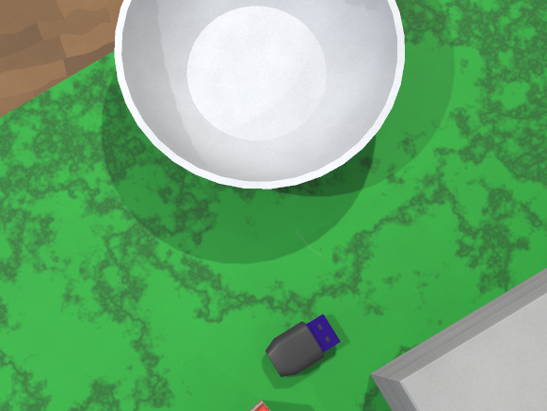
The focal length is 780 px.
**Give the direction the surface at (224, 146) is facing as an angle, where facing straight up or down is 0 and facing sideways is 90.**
40°

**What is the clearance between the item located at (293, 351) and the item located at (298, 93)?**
0.060 m

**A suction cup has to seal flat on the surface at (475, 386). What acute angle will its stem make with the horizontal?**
90°

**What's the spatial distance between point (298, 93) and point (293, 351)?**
0.115 m

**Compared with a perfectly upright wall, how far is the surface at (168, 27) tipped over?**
45°

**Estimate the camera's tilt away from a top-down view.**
10°

